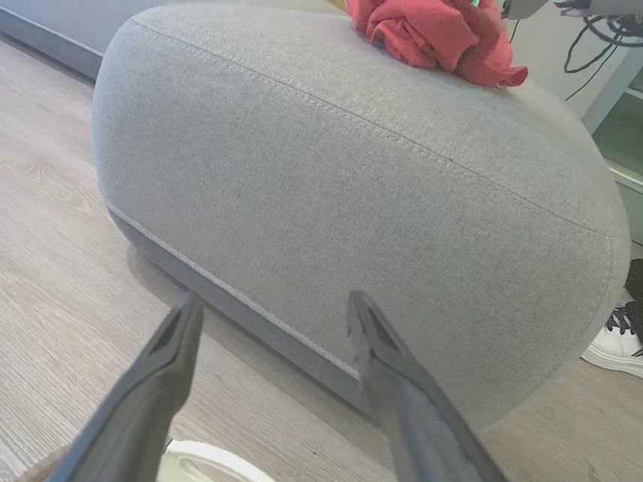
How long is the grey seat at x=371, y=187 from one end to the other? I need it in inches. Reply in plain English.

Looks like 20.9 inches.

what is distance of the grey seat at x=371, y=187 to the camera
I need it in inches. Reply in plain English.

It's roughly 11.1 inches from the lens.

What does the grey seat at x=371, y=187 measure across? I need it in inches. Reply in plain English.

Close to 12.9 inches.

